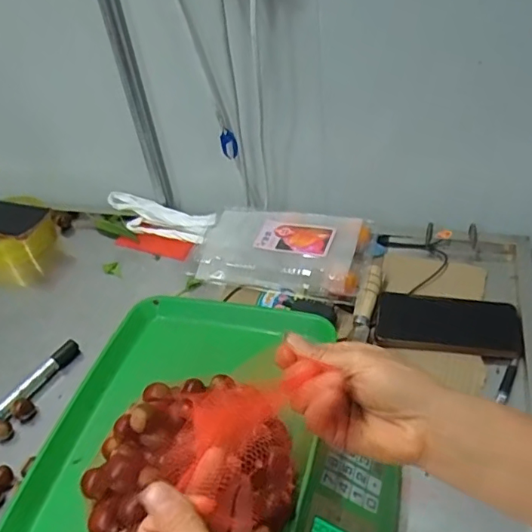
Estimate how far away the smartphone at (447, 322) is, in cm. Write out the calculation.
Edge pixels: (373, 318), (522, 334)
Real size parallel to the image plane ≈ 18.0 cm
Size in pixels = √((522 - 373)² + (334 - 318)²) = 150 px
Focal length ≈ 550 px
Distance from the camera = focal length × real size / size in pixels = 550 × 18.0 / 150 = 66.0 cm
